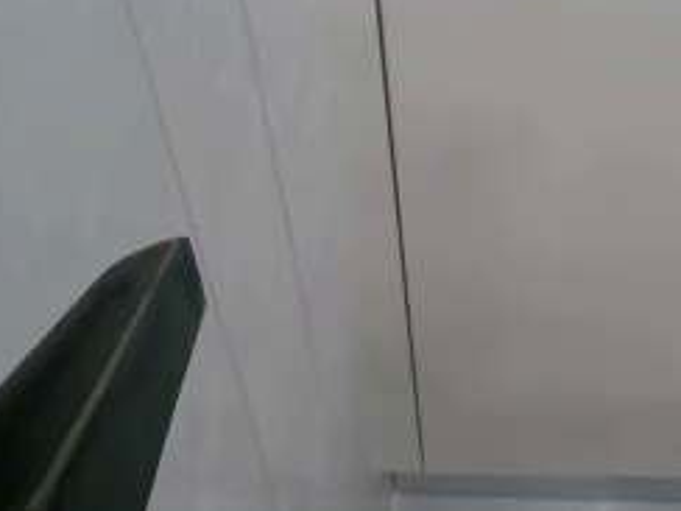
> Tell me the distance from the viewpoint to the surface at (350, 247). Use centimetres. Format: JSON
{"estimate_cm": 56.3}
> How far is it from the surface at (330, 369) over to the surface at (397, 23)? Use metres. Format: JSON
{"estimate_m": 0.193}
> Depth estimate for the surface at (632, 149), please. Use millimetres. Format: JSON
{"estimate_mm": 494}
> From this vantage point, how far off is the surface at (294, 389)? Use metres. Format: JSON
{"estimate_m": 0.439}
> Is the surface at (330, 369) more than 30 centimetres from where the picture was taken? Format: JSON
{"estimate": true}
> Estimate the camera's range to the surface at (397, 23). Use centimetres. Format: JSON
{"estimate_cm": 46.2}
